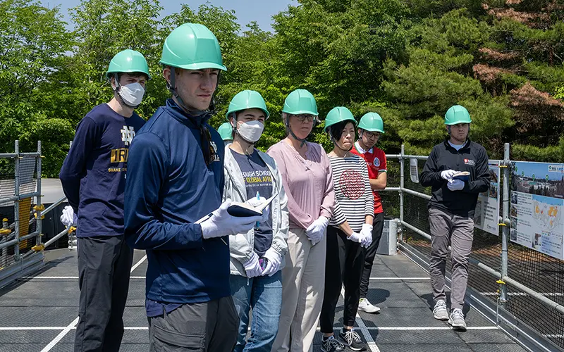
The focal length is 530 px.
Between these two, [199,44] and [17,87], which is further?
[17,87]

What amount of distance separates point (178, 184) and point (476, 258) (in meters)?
7.01

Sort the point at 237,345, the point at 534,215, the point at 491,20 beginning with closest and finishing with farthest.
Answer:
the point at 237,345, the point at 534,215, the point at 491,20

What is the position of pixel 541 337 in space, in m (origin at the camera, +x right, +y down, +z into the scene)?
(2.37, 1.48, 4.86)

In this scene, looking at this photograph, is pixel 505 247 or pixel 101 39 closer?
pixel 505 247

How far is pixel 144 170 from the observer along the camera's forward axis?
6.66 ft

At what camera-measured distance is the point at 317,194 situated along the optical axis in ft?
14.4

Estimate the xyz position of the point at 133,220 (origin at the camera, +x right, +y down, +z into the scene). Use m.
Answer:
(-0.57, 0.17, 2.05)

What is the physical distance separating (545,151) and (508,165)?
10.4 m

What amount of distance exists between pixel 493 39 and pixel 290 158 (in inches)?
623

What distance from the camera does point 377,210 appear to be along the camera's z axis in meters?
6.24

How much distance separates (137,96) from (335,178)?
1959mm

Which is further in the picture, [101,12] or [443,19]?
[101,12]

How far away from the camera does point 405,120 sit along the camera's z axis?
18484mm

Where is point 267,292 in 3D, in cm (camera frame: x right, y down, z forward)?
(-10, 79, 359)

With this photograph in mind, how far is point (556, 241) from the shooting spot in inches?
181

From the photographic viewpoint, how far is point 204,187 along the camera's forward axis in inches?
85.3

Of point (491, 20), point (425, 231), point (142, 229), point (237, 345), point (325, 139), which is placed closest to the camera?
point (142, 229)

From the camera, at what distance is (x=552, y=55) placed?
53.9 feet

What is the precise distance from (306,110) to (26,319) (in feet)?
13.2

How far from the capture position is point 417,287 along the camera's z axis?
24.3ft

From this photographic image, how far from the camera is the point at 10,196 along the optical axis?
7676 mm

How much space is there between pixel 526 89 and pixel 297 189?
526 inches
